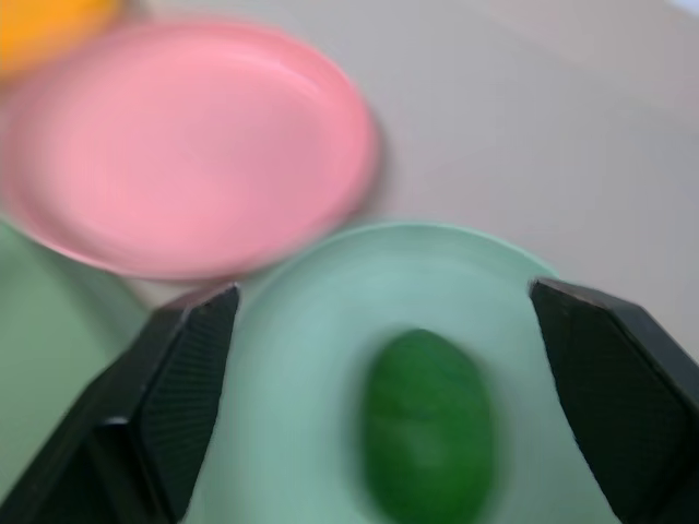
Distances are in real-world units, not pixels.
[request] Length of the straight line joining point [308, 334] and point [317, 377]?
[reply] 1.9 cm
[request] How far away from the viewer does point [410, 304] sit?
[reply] 20.2 cm
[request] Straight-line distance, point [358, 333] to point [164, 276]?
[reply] 9.2 cm
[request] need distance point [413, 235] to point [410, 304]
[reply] 4.0 cm
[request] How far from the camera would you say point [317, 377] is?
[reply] 17.7 cm
